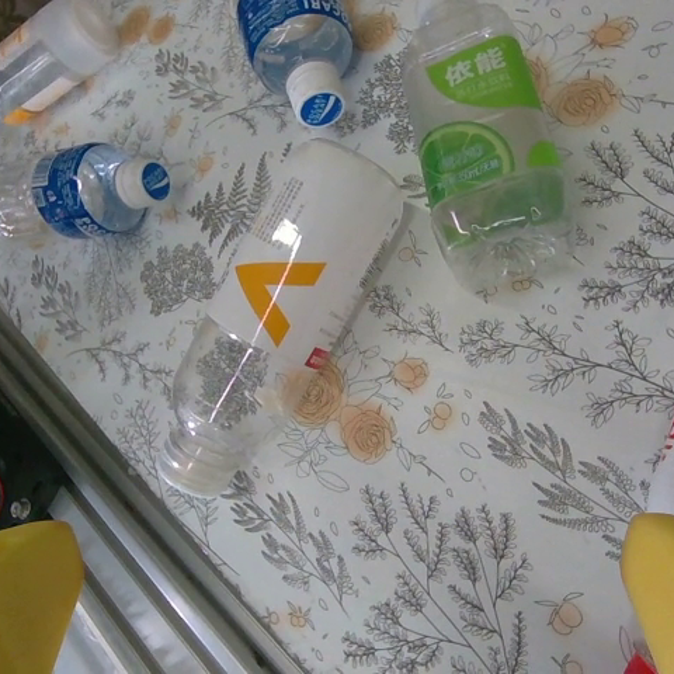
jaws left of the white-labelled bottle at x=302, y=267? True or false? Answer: false
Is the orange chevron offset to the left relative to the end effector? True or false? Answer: true
